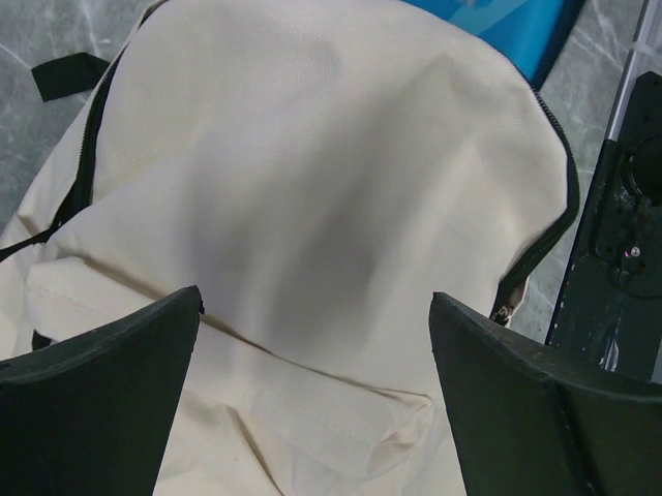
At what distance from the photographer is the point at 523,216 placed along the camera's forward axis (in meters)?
0.20

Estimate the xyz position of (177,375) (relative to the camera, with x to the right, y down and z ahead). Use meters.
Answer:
(-0.048, 0.040, 0.127)

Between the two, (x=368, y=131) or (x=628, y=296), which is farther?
(x=628, y=296)

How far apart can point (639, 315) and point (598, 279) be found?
0.06 m

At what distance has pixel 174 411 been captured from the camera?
4.97 inches

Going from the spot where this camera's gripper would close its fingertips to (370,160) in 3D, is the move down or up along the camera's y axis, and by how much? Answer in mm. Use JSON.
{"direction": "up", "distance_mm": 58}

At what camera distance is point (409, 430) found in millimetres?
209

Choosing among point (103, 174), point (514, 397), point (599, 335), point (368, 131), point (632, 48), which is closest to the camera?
point (514, 397)

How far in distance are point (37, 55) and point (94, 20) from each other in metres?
0.05

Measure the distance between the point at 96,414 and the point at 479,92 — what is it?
163 mm

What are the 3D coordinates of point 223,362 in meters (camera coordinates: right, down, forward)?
(-0.053, 0.056, 0.203)

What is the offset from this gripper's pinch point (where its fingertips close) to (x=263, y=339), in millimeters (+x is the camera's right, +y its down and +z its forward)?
(-27, 26, 52)

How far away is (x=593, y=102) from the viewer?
400 mm

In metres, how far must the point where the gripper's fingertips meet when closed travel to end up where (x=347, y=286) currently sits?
0.05

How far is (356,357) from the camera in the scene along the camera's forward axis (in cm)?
20.2

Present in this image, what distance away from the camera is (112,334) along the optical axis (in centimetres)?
9.6

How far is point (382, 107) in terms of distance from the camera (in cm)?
17.2

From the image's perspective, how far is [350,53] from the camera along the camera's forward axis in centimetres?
16.4

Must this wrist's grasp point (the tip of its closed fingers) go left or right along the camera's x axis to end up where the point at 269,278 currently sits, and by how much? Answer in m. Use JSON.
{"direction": "left", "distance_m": 0.023}

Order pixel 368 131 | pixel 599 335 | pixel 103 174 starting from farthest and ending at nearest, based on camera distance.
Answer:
1. pixel 599 335
2. pixel 103 174
3. pixel 368 131

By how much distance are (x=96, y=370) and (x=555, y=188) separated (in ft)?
0.60

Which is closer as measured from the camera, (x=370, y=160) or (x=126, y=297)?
(x=370, y=160)

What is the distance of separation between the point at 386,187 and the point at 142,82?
0.12 meters

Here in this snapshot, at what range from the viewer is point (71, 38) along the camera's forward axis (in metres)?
0.32

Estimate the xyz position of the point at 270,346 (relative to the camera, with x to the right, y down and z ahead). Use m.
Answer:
(-0.029, 0.048, 0.202)

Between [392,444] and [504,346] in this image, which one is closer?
[504,346]

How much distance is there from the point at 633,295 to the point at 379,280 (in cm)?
33.3
